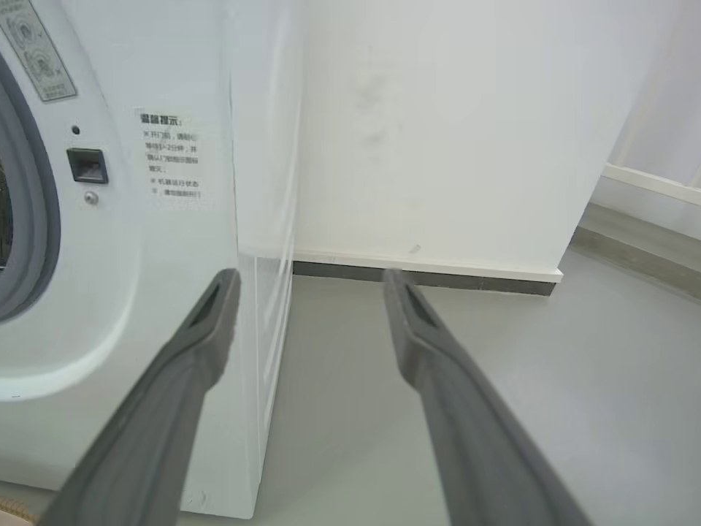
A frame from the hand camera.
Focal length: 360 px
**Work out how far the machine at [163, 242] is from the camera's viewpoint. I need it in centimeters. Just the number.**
23

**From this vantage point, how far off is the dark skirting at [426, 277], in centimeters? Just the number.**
97

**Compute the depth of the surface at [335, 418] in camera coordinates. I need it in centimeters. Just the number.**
63

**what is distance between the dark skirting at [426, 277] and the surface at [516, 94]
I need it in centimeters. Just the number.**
46

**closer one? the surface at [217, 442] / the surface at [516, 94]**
surface at [217, 442]

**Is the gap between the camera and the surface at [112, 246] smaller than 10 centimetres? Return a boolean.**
false

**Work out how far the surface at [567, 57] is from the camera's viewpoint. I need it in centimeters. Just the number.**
71

